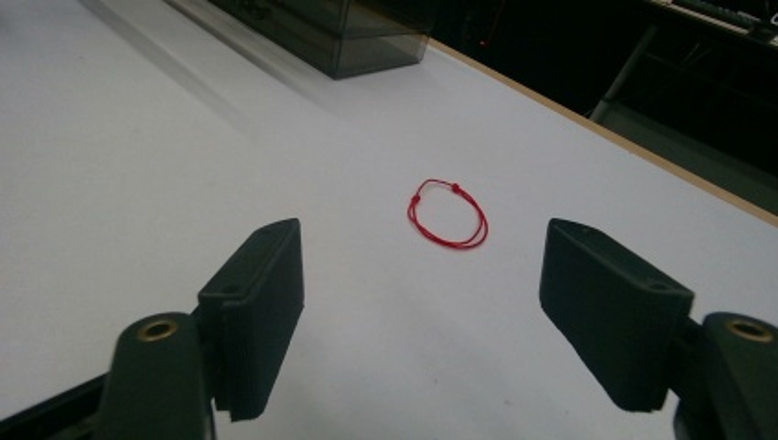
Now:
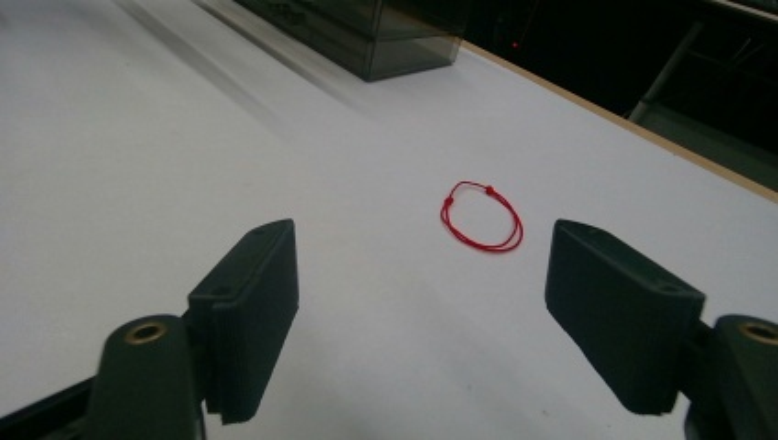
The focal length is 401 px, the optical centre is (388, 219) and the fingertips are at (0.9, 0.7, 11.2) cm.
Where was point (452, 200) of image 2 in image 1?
[419, 198]
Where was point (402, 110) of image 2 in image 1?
[370, 109]
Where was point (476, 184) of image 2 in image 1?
[443, 182]
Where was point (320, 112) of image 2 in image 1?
[286, 110]
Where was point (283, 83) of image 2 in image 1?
[248, 79]
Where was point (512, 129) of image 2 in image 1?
[478, 128]
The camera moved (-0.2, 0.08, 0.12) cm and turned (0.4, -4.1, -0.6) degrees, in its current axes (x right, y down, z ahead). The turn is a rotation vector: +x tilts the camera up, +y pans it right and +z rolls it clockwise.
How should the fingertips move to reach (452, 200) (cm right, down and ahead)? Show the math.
In image 1: (419, 198)
Lens distortion: small
With the camera's turn undone = (419, 198) rotated by (-0.4, 4.1, 0.6) degrees = (448, 201)
Disparity in x = 448 - 452 = -4 px, too small to triangulate
Estimated depth: about 24.3 cm
Right of the camera = (x - centre x) * depth / focal length = (452 - 388) * 24.3 / 401 = 3.9 cm
Down from the camera = (y - centre y) * depth / focal length = (200 - 219) * 24.3 / 401 = -1.2 cm
From the fingertips = (right, down, depth) - fingertips = (3.9, -1.2, 24.3) - (0.9, 0.7, 11.2) = (3.0, -1.9, 13.1) cm
Is that point where the fingertips would close? no
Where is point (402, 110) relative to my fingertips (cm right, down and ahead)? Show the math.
In image 1: (370, 109)
Lens distortion: small
With the camera's turn undone = (370, 109) rotated by (-0.4, 4.1, 0.6) degrees = (400, 112)
Disparity in x = 400 - 402 = -2 px, too small to triangulate
Estimated depth: about 32.1 cm
Right of the camera = (x - centre x) * depth / focal length = (402 - 388) * 32.1 / 401 = 1.1 cm
Down from the camera = (y - centre y) * depth / focal length = (110 - 219) * 32.1 / 401 = -8.7 cm
From the fingertips = (right, down, depth) - fingertips = (1.1, -8.7, 32.1) - (0.9, 0.7, 11.2) = (0.2, -9.4, 20.9) cm
Is that point where the fingertips would close? no
